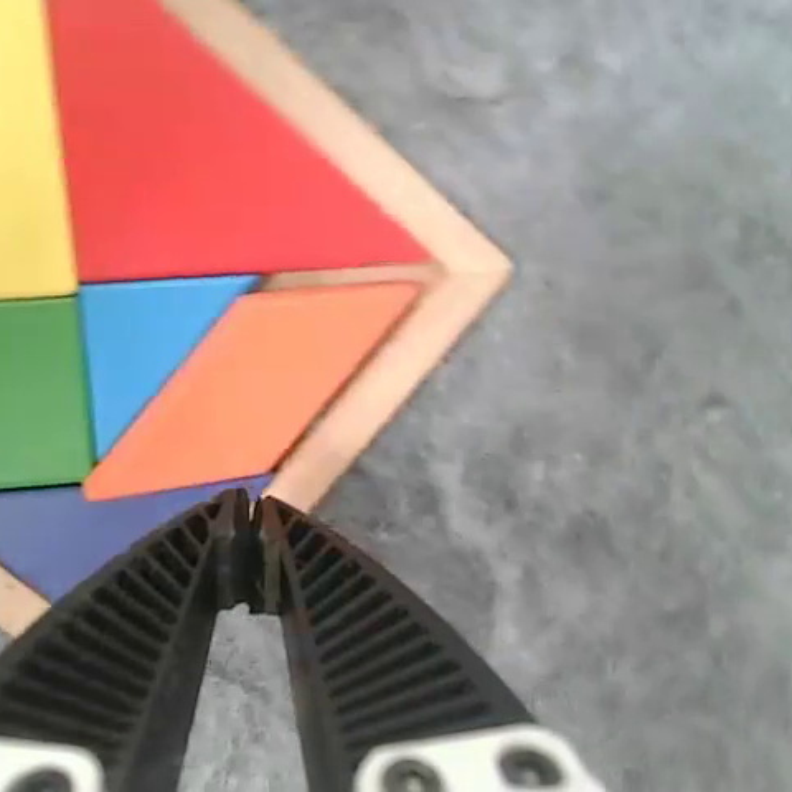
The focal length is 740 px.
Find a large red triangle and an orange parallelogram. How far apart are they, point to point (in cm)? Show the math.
Large red triangle: pixel (190, 149), depth ≈ 14.0 cm
Orange parallelogram: pixel (256, 381), depth ≈ 14.8 cm
Gap across the image ≈ 4.5 cm
Depth gap = 14.8 - 14.0 = 0.8 cm
Straight-line distance = sqrt(gap across the image^2 + depth gap^2) = sqrt(4.5^2 + 0.8^2) = 4.6 cm
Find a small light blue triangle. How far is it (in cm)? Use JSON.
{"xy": [157, 340], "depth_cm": 14.4}
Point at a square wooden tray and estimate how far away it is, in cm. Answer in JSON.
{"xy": [456, 268], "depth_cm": 15.0}
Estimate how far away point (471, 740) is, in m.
0.08
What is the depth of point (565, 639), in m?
0.17
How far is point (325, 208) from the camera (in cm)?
14.5
